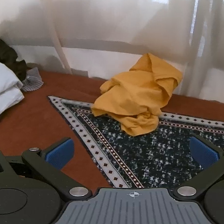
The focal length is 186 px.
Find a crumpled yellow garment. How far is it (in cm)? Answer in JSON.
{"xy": [138, 96], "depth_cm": 48.2}
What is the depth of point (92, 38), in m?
0.58
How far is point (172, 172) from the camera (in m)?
0.39
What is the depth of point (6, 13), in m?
0.56
